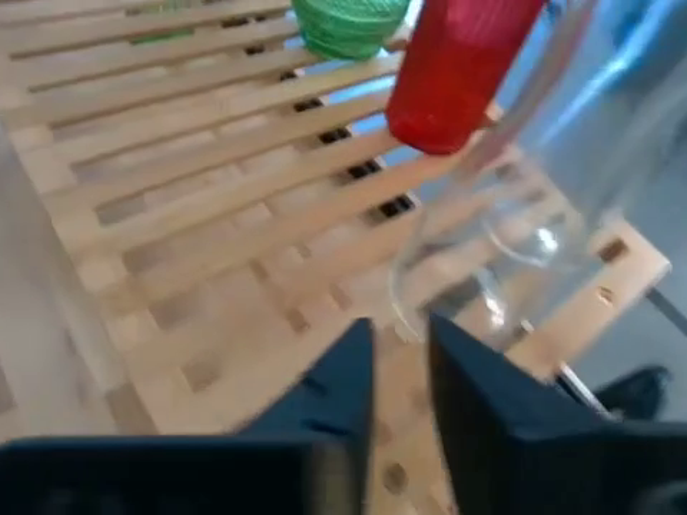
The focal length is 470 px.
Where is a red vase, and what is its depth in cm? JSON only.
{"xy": [471, 33], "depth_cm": 20.1}
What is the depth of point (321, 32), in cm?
26.7
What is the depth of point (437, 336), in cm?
9.2
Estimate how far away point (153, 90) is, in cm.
23.6
